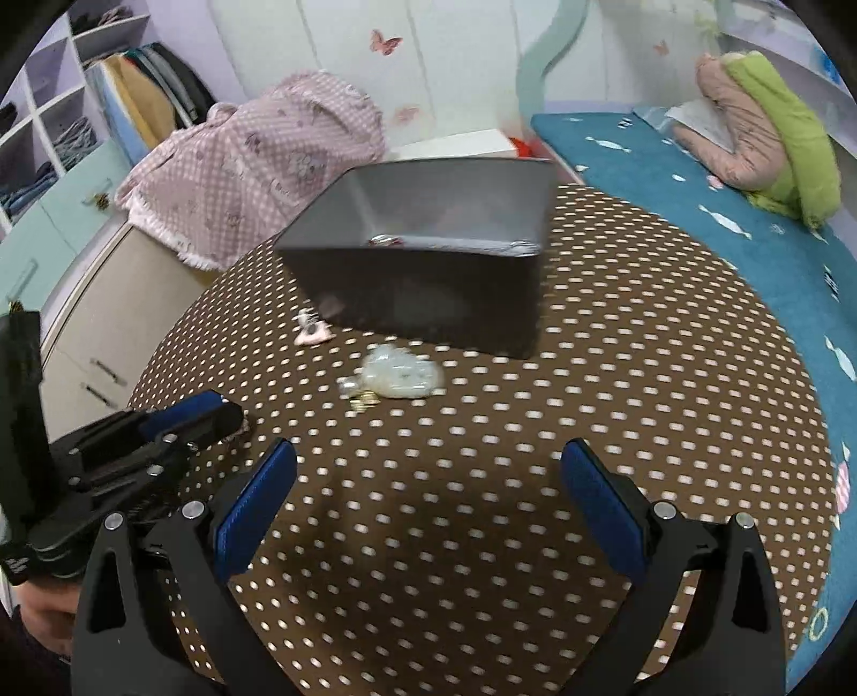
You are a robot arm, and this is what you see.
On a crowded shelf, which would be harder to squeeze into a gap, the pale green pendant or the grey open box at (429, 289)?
the grey open box
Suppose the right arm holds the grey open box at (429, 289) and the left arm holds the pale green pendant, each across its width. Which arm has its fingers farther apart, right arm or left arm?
right arm
